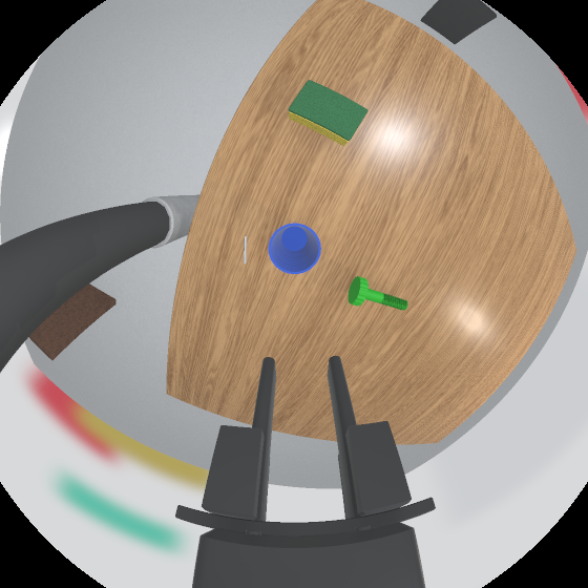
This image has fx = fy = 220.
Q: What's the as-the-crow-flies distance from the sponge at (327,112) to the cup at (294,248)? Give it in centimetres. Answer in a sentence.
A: It's about 21.5 cm.
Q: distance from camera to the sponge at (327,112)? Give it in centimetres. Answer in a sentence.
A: The camera is 22.0 cm from the sponge at (327,112).
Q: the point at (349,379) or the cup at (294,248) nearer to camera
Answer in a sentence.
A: Pretty sure it's the cup at (294,248).
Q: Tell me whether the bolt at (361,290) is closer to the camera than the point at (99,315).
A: yep
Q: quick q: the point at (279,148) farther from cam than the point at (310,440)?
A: nope
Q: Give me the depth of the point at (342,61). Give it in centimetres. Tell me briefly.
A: Depth: 20.1 cm.
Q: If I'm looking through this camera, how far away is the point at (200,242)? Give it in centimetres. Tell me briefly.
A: Maybe 33.7 cm.
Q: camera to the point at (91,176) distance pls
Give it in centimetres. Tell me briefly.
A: About 96.5 cm.
